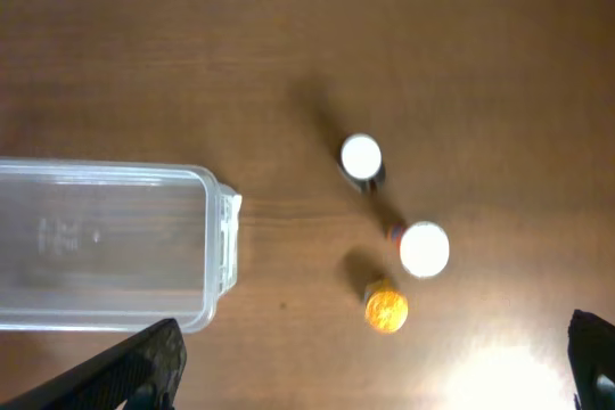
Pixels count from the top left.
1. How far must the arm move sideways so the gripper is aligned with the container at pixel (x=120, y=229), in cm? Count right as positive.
-25.7
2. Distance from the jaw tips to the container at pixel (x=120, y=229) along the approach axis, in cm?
26.8
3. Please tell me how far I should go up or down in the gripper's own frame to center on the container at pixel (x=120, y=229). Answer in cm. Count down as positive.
11.4
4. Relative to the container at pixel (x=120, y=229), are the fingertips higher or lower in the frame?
lower
